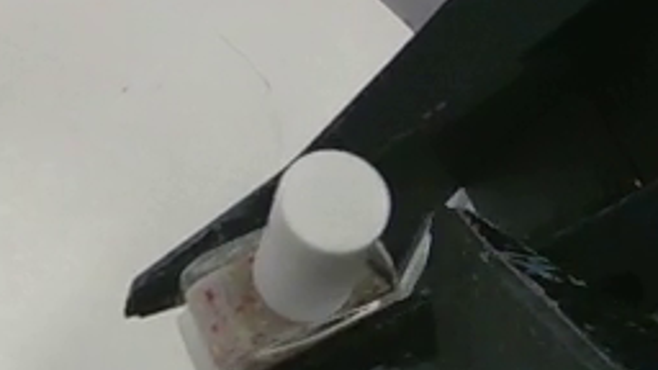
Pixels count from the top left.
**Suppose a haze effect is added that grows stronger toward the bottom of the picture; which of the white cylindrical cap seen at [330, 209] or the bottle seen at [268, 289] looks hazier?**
the bottle

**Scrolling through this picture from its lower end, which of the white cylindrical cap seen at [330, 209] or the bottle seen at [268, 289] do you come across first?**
the bottle

